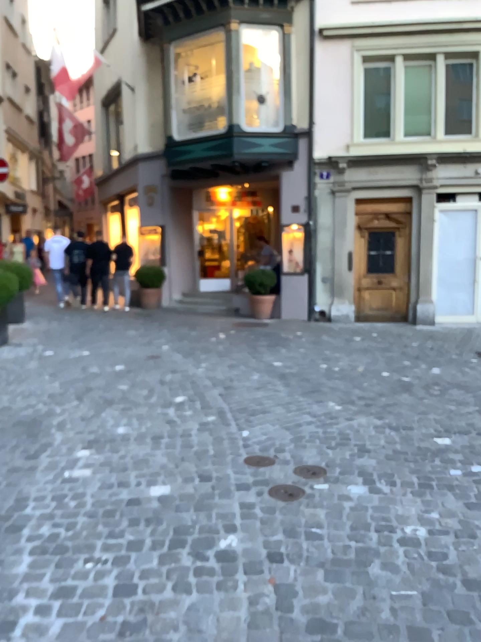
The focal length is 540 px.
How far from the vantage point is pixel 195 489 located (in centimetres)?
298

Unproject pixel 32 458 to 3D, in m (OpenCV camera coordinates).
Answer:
(-1.32, 0.92, 3.46)

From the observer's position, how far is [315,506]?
2750mm

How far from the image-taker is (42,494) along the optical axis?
116 inches

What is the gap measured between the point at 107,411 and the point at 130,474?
139cm

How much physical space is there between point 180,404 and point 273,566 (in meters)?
2.57

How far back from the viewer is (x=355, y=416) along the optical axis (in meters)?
4.25

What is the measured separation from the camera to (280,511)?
107 inches

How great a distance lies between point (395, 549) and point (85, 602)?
1.29m

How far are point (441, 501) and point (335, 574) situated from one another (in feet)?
2.86

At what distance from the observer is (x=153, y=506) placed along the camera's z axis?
2775 mm

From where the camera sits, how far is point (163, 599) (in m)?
2.04

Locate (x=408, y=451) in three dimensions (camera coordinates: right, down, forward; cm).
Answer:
(108, 88, 347)

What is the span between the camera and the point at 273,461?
3.37m

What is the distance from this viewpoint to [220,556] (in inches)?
91.0

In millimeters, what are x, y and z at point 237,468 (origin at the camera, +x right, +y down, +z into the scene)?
(-9, 929, 3258)
